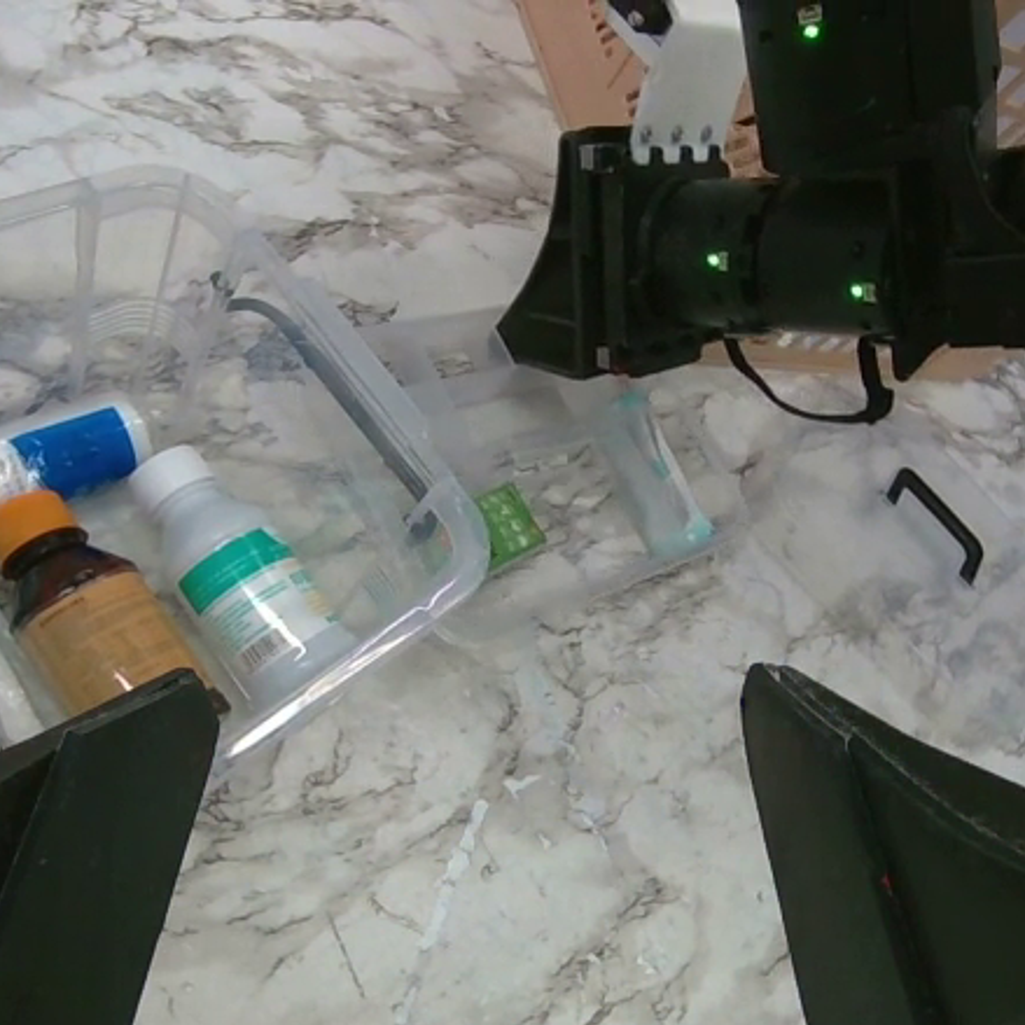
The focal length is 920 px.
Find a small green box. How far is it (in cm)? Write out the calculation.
Pixel: (514, 531)
Edge pixels: (486, 492), (520, 556)
Apparent size = √((520 - 486)² + (556 - 492)²) = 72 px
Physical size ≈ 3.3 cm
Distance from the camera = focal length × physical size / apparent size = 920 × 3.3 / 72 = 42.2 cm
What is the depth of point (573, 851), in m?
0.388
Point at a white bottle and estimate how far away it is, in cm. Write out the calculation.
Pixel: (260, 612)
Edge pixels: (185, 602), (277, 535)
Apparent size = √((277 - 185)² + (602 - 535)²) = 114 px
Physical size ≈ 4.0 cm
Distance from the camera = focal length × physical size / apparent size = 920 × 4.0 / 114 = 32.3 cm
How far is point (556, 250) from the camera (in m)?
0.399
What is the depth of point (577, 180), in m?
0.365
